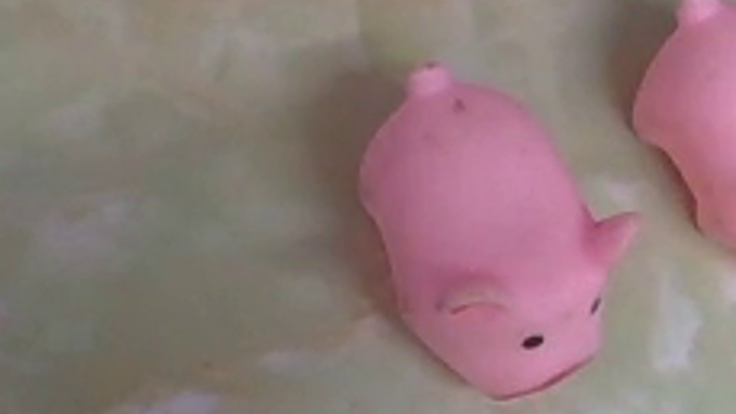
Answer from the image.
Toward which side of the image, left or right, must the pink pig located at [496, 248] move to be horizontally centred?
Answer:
left
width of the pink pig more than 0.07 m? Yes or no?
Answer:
no
